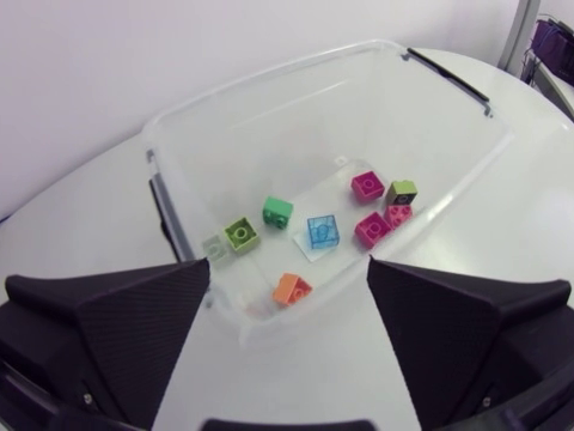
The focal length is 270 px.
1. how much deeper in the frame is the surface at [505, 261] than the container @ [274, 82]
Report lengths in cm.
About 6.0 cm further away.
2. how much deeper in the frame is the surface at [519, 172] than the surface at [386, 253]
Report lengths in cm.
About 23.1 cm further away.
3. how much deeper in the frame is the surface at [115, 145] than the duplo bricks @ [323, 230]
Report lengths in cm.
About 13.8 cm further away.
